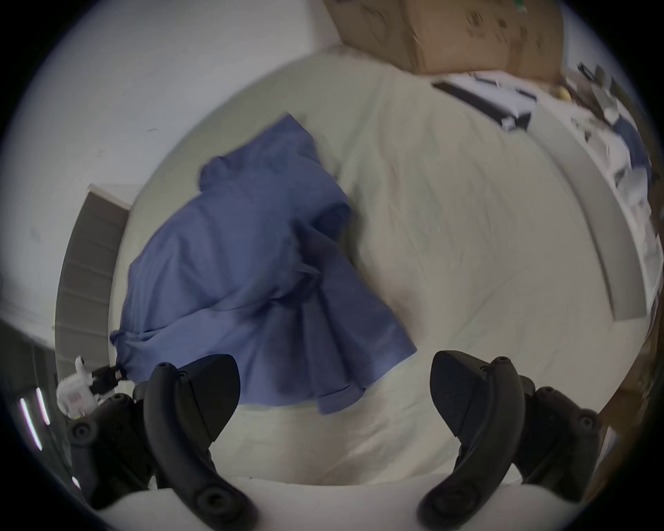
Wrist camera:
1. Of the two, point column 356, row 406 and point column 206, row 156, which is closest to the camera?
point column 356, row 406
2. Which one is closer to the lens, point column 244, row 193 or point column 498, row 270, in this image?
point column 498, row 270
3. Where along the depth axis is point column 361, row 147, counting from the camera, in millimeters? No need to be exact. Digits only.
201
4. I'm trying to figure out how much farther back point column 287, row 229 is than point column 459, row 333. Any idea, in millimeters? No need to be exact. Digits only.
68
